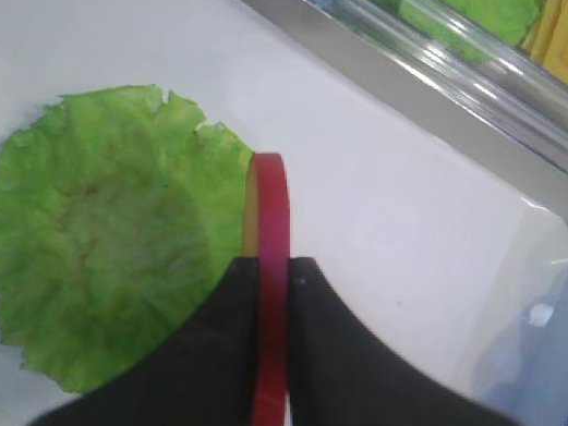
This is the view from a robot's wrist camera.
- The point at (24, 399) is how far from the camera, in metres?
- 0.213 metres
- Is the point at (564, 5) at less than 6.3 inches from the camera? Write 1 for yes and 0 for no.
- 0
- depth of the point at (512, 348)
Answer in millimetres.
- 274 millimetres
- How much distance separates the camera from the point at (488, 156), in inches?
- 10.6 inches
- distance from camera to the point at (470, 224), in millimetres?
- 273 millimetres
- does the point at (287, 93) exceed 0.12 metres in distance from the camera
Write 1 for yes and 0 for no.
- 1
